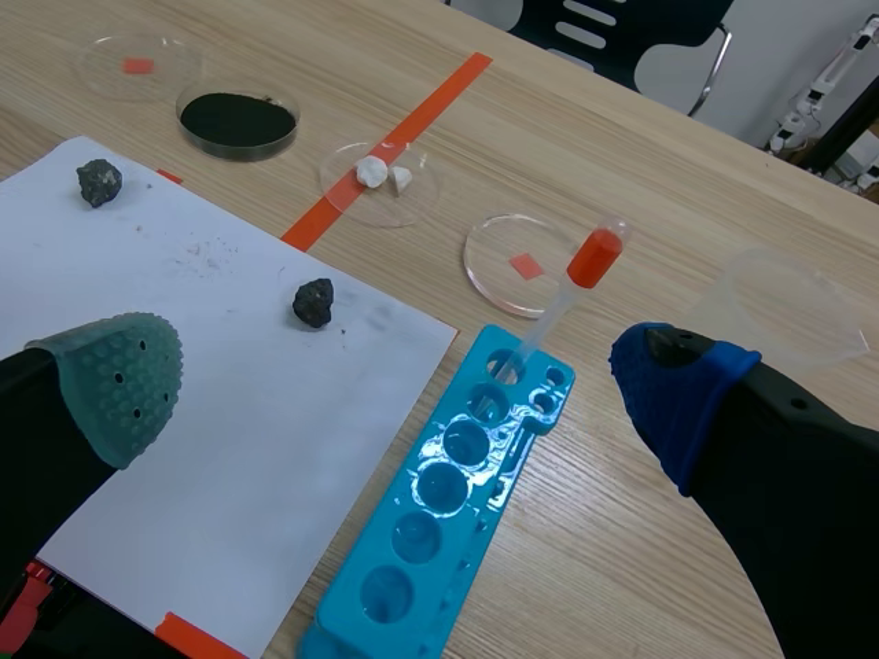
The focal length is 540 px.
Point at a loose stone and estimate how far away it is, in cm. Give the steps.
Location: (96, 180)
Edges: (89, 161), (109, 200)
Size in pixels = sqrt((109 - 89)^2 + (200 - 161)^2) = 44 px
True size: about 2.6 cm
Depth = focal length * true size / size in pixels = 540 * 2.6 / 44 = 31.9 cm
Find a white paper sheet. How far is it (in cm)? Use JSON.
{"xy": [208, 357], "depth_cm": 30.2}
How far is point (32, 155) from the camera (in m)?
0.354
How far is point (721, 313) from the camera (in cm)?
28.9
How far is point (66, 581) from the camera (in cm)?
23.1
